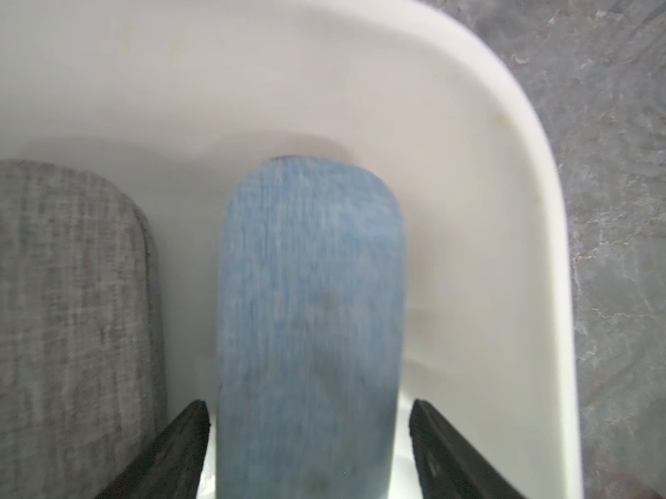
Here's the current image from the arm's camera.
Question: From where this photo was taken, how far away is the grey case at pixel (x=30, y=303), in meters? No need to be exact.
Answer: Roughly 0.06 meters.

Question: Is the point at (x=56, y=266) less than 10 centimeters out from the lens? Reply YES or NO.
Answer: YES

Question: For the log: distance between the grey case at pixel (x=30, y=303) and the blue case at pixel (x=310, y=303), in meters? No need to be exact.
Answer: Straight line: 0.07 meters.

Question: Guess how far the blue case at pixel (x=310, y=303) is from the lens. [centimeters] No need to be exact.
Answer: 7 centimeters or so.

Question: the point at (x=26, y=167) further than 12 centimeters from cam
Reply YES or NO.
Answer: NO

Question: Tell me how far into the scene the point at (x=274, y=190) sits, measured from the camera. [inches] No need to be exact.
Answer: About 3 inches from the camera.

